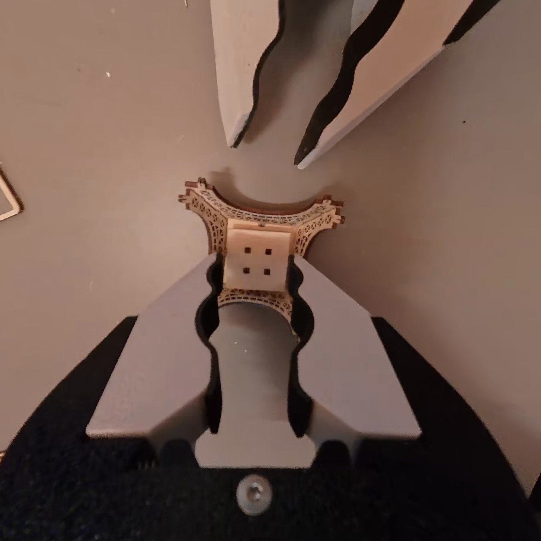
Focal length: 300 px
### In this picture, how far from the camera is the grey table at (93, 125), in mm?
148 millimeters.

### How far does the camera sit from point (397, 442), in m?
0.061 meters.

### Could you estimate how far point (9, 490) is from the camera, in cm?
4.9 centimeters.

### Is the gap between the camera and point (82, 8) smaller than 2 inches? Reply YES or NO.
NO.

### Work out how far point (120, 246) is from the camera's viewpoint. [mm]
165 millimeters.

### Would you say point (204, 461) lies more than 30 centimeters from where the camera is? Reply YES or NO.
NO.

